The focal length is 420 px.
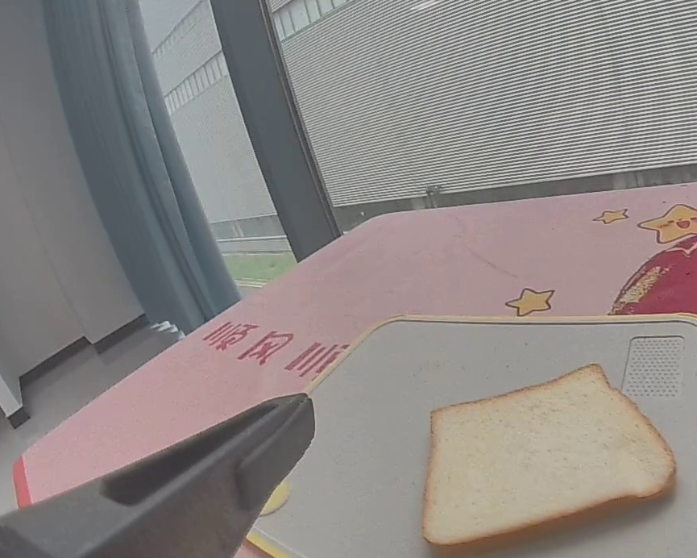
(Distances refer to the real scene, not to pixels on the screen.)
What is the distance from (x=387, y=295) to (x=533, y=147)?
27.05 inches

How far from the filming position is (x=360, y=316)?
380mm

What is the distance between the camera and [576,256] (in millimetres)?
311

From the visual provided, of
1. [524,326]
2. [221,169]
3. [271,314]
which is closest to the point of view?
[524,326]

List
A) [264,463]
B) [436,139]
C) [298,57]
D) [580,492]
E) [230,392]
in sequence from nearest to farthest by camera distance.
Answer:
[264,463] → [580,492] → [230,392] → [436,139] → [298,57]

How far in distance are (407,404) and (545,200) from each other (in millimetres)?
333

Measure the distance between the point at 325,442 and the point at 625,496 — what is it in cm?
16.3

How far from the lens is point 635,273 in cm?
25.1

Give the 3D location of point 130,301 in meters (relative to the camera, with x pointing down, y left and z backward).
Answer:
(0.205, 1.625, -3.181)

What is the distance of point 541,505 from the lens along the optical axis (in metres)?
0.139

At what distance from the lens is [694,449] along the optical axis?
0.126 metres

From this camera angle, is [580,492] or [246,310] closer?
[580,492]

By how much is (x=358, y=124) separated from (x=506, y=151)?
0.489 m

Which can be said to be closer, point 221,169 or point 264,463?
point 264,463

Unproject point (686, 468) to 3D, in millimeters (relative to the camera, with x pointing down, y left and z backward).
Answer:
(82, -121, -122)

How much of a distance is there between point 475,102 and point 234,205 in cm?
131.1

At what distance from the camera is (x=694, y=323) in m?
0.177

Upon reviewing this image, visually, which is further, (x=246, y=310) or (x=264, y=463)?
(x=246, y=310)

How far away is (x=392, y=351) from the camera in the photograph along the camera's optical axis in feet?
0.986

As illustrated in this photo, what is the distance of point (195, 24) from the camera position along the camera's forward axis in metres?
1.507

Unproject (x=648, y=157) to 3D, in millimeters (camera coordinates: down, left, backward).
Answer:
(-241, -606, -683)

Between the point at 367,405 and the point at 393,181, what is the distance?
1.056m

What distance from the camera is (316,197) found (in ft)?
4.804
